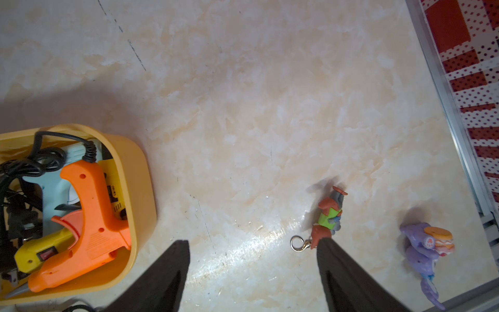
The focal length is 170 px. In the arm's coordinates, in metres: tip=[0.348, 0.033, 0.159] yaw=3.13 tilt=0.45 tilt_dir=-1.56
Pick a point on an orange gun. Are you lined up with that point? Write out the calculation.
Orange gun: pixel (104, 232)
Going straight down, the gripper lands at: (252, 190)
Offset right in the image ≈ -0.163 m
Offset up in the image ≈ -0.032 m
Image right, in the arm's axes = (cos(yaw), sin(yaw)) = (cos(3.13), sin(3.13)) = (-1.000, 0.012)
Image up, in the arm's axes = (-sin(yaw), cos(yaw)) = (-0.012, -1.000)
Move = offset right × image right + offset up × image up = -0.163 × (-1.000, 0.012) + (-0.032) × (-0.012, -1.000) = (0.163, 0.030) m
New position = tip + move = (0.348, 0.033) + (0.163, 0.030) = (0.511, 0.063) m
Length of the move = √(0.163² + 0.030²) = 0.166 m
Lined up (within 0.02 m)? 0.166 ≥ 0.02, so no
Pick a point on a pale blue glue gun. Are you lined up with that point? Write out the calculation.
Pale blue glue gun: pixel (56, 186)
Going straight down, the gripper lands at: (252, 190)
Offset right in the image ≈ -0.244 m
Offset up in the image ≈ 0.010 m
Image right, in the arm's axes = (cos(yaw), sin(yaw)) = (cos(3.13), sin(3.13)) = (-1.000, 0.012)
Image up, in the arm's axes = (-sin(yaw), cos(yaw)) = (-0.012, -1.000)
Move = offset right × image right + offset up × image up = -0.244 × (-1.000, 0.012) + 0.010 × (-0.012, -1.000) = (0.244, -0.013) m
New position = tip + move = (0.348, 0.033) + (0.244, -0.013) = (0.592, 0.020) m
Length of the move = √(0.244² + (-0.013)²) = 0.244 m
Lined up (within 0.02 m)? 0.244 ≥ 0.02, so no
